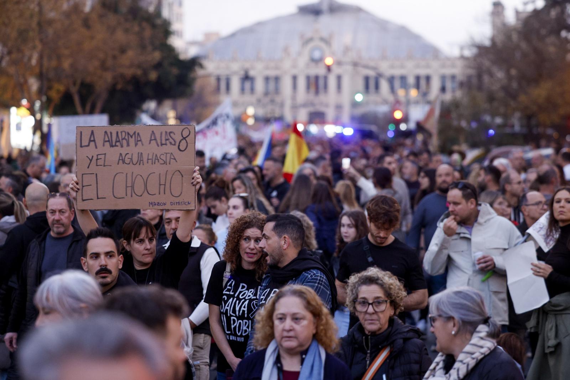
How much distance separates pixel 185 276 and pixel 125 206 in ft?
3.37

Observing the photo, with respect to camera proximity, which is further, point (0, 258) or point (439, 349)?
point (0, 258)

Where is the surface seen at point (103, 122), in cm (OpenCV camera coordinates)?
(-397, -148, 1781)

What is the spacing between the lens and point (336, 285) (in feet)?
19.9

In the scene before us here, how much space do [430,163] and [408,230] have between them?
6.42 meters

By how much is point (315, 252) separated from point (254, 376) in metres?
2.49

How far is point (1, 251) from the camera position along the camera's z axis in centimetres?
623

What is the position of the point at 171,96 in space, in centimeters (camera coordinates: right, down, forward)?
(-621, -510, 4441)

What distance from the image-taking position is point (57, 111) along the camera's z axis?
134ft

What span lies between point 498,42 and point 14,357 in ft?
118

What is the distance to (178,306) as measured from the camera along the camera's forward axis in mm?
2598

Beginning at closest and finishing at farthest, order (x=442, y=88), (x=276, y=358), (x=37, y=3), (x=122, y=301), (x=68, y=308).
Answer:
1. (x=122, y=301)
2. (x=68, y=308)
3. (x=276, y=358)
4. (x=37, y=3)
5. (x=442, y=88)

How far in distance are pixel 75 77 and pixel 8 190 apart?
2393 centimetres

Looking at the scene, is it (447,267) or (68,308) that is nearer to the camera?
(68,308)

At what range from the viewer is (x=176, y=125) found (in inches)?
210

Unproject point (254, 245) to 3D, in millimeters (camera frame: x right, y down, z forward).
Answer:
(-202, 363, 5328)

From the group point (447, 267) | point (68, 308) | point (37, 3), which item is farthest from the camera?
point (37, 3)

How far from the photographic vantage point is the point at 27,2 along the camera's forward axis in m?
22.2

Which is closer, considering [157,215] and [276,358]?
[276,358]

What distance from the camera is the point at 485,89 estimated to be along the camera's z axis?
42.1 meters

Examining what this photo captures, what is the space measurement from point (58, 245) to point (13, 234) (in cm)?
69

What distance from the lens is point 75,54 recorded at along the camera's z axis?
29312 mm

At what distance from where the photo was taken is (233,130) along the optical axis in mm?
18031
